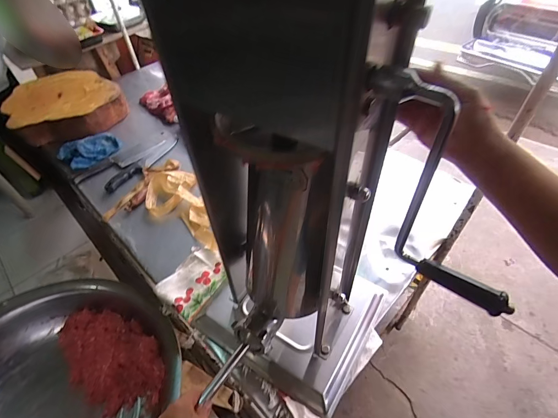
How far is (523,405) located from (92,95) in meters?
1.933

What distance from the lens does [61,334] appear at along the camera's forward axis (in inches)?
34.06

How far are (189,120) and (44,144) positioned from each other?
1107 mm

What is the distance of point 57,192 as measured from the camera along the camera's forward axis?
1890 millimetres

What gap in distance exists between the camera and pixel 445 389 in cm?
120.4

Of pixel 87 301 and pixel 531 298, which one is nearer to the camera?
pixel 87 301

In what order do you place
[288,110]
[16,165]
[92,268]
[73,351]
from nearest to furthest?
[288,110] < [73,351] < [92,268] < [16,165]

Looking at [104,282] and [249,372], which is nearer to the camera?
[249,372]

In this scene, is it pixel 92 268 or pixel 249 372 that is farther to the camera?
pixel 92 268

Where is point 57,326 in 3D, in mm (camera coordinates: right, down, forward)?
(-610, 325, 860)

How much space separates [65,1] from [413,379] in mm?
2139

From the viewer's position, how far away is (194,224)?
82.4 centimetres

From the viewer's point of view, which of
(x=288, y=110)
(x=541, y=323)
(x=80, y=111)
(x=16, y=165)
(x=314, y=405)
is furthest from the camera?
(x=16, y=165)

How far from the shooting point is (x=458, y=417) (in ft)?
3.727

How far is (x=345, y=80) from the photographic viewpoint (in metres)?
0.322

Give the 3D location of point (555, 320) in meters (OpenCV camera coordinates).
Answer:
(1.123, 0.456, 1.322)

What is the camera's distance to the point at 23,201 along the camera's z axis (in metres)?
1.727

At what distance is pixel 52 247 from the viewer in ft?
6.064

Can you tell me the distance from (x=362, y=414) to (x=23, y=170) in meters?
2.091

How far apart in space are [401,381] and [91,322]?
3.596ft

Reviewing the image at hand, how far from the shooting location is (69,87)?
3.992 ft

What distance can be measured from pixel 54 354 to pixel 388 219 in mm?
1105

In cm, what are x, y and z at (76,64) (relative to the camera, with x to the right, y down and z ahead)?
(-89.8, -64.4, 139.3)
